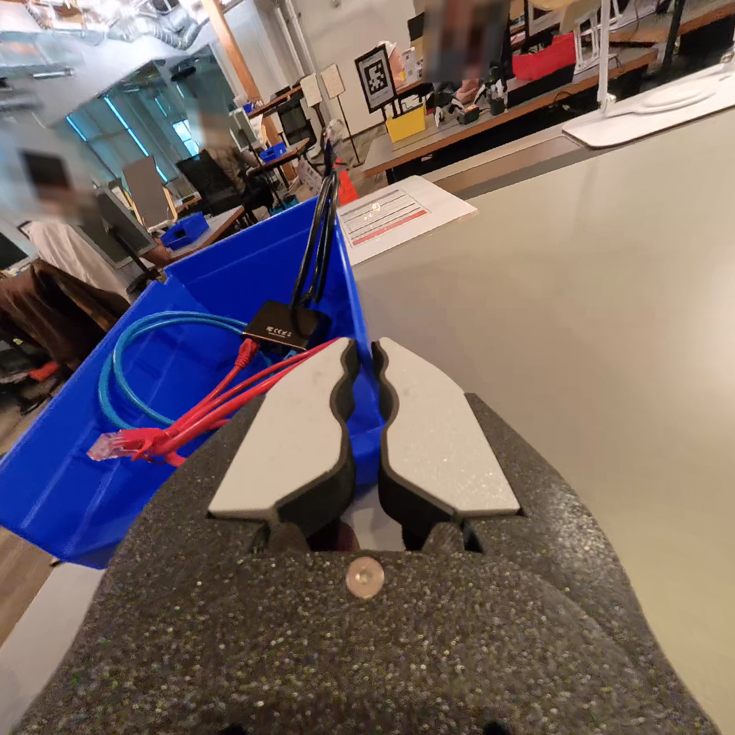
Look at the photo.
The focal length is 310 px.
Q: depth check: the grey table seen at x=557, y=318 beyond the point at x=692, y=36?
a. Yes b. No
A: b
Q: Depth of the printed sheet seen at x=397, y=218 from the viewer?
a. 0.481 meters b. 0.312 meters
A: a
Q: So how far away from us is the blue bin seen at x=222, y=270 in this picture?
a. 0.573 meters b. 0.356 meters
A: b
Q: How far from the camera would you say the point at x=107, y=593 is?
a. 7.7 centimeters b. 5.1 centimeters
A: b
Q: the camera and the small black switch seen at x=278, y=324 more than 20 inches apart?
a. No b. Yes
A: a
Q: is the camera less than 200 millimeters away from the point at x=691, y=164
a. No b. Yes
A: a
